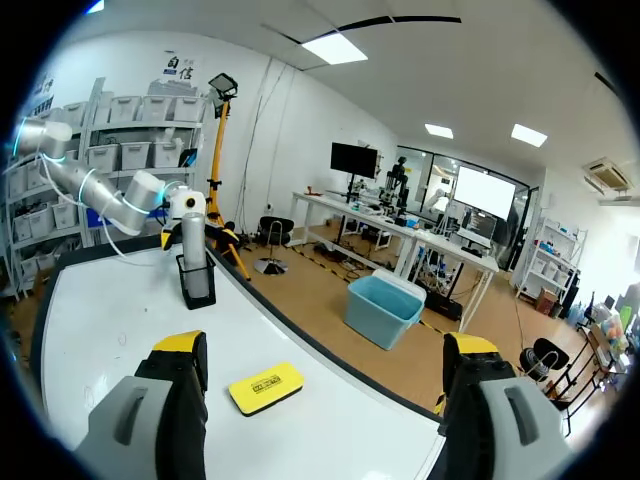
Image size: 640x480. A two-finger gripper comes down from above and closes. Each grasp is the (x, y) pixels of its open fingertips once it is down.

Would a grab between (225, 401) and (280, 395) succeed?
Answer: No

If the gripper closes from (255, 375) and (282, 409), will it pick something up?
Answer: Yes

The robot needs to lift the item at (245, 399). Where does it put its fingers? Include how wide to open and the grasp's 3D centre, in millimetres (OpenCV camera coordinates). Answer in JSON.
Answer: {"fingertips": [[242, 376], [282, 414]], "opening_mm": 89, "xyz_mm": [-94, 220, 240]}

